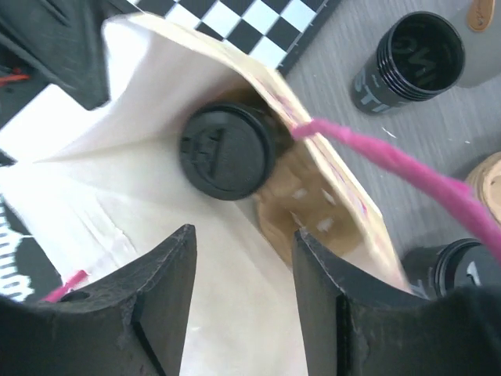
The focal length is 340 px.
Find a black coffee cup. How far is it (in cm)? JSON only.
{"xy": [412, 70], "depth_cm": 41.3}
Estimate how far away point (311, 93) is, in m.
0.45
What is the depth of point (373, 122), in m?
0.46
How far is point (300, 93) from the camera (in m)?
0.45
